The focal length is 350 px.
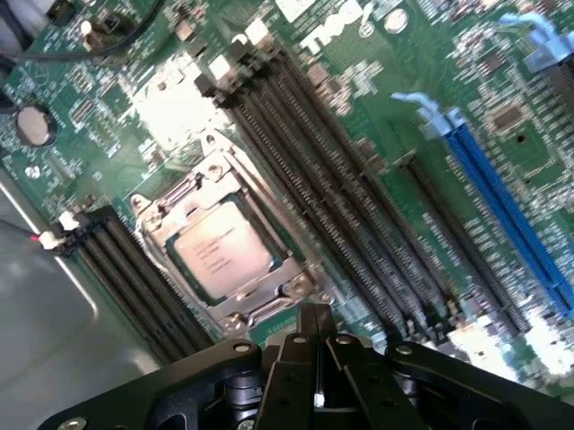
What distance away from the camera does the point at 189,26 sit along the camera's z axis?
158 mm

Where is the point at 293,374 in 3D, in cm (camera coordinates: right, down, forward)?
(0.2, 3.9, 8.8)

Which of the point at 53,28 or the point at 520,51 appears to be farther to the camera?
the point at 53,28

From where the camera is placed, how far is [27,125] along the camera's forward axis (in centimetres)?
19.0

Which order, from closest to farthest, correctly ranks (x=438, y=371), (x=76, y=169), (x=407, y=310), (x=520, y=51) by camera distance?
(x=438, y=371) < (x=520, y=51) < (x=407, y=310) < (x=76, y=169)

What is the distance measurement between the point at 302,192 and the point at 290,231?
0.80 inches

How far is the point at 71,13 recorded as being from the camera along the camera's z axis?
170 mm

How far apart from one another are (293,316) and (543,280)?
11.3 centimetres

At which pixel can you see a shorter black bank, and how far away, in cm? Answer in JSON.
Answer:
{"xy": [126, 279], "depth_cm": 20.5}

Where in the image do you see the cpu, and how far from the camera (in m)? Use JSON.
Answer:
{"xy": [219, 253], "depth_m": 0.177}

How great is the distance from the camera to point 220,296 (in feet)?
0.608

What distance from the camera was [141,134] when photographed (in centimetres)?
18.0

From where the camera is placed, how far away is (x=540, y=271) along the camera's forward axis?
14.0cm

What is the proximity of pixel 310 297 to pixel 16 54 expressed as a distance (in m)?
0.218

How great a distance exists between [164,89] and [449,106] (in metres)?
0.129

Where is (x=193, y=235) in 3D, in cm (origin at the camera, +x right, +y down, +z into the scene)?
(-4.7, 0.8, 17.9)

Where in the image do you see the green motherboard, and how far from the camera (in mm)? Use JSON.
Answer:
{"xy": [377, 107], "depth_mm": 149}

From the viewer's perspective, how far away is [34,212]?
21.1 centimetres

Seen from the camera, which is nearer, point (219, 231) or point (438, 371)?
point (438, 371)

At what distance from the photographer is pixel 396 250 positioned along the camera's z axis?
16.0 centimetres
